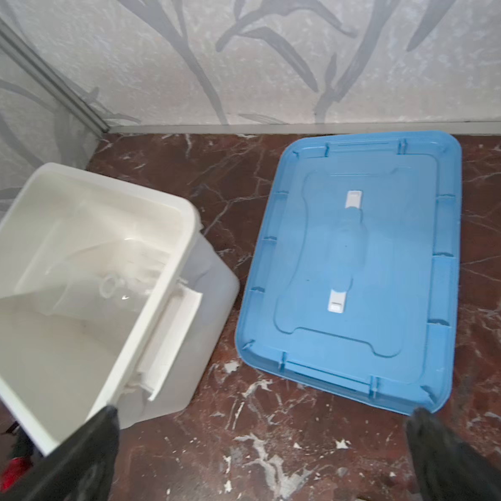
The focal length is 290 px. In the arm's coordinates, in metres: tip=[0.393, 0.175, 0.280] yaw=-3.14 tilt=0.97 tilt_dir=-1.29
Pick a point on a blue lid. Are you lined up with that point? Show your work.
Blue lid: at (347, 318)
Going straight down, the gripper lands at: (345, 408)
Offset right in the picture ≈ 0.015 m
Offset up in the picture ≈ 0.092 m
Picture right, in the arm's axes = (cos(yaw), sin(yaw)) = (cos(-3.14), sin(-3.14)) = (-1.000, -0.002)
Picture up, in the arm's axes = (-sin(yaw), cos(yaw)) = (0.002, -1.000)
Move = offset right · picture right + offset up · picture up = 0.015 · (-1.000, -0.002) + 0.092 · (0.002, -1.000) = (-0.015, -0.092) m
Goal = tip + move = (0.393, 0.175) + (-0.015, -0.092) = (0.378, 0.083) m
Distance to move = √((-0.015)² + (-0.092)²) = 0.093 m
Lined up (within 0.02 m)? 0.093 ≥ 0.02, so no
